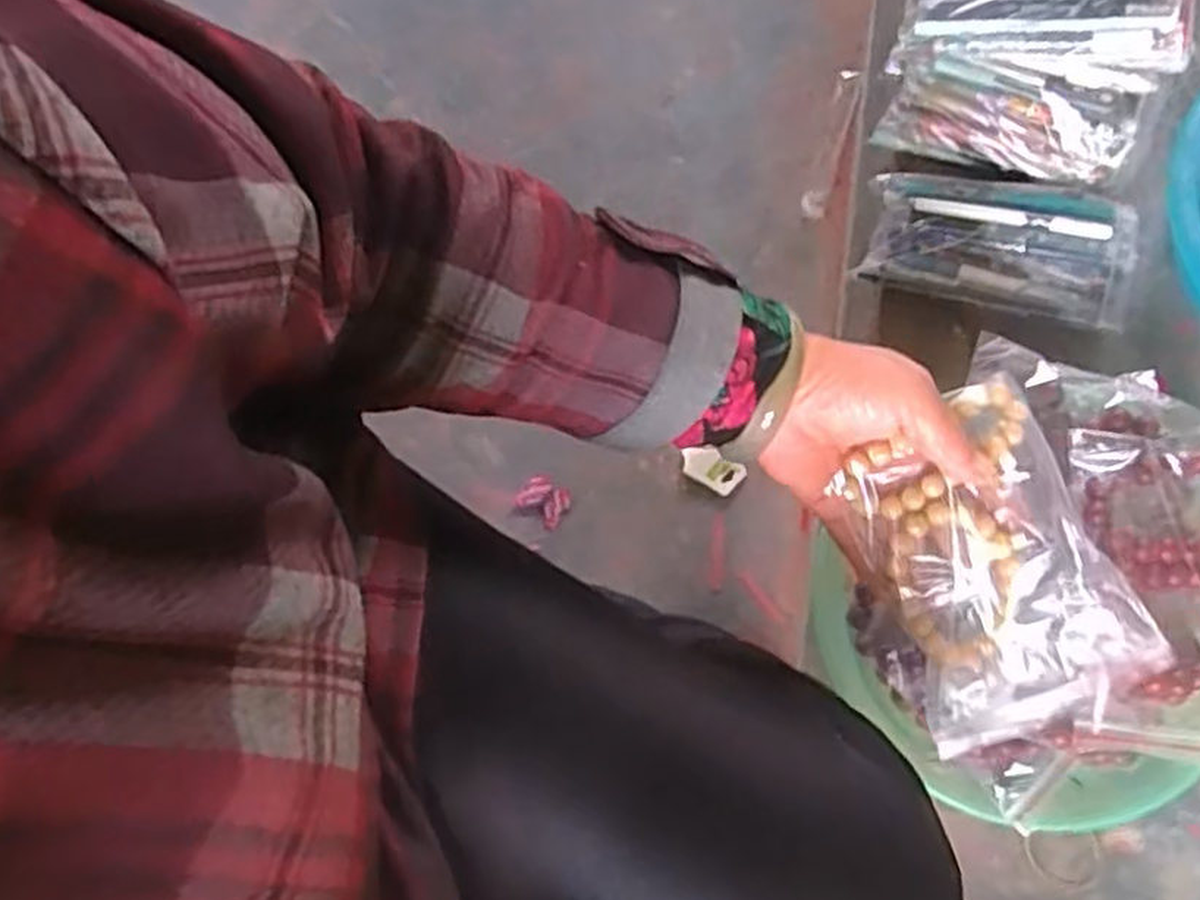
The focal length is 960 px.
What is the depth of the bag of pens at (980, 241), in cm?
60.7
